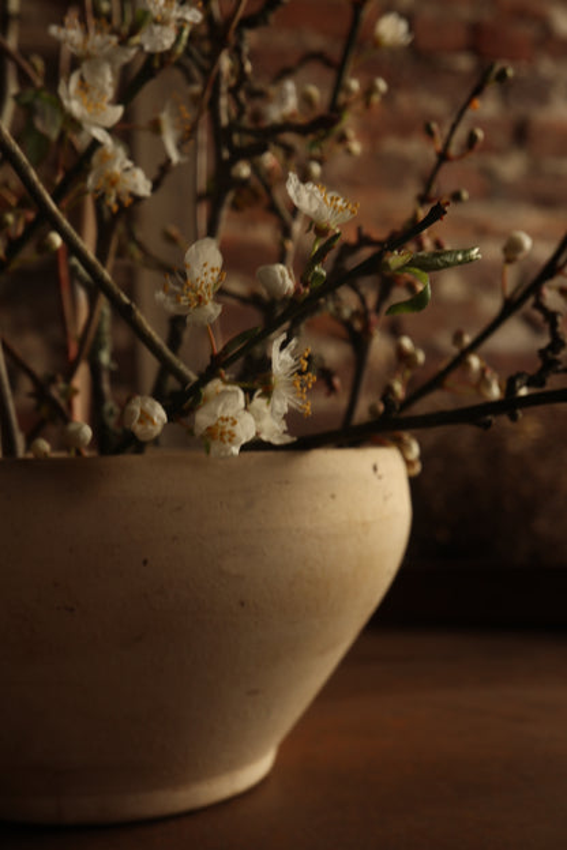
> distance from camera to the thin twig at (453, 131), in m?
0.549 meters.
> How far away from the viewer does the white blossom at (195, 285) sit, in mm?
436 millimeters.
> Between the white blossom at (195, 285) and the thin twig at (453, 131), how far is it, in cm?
16.3 centimeters.
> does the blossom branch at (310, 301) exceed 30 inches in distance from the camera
No.
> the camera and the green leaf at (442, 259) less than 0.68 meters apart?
Yes.
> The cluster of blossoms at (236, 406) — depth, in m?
0.433 meters.
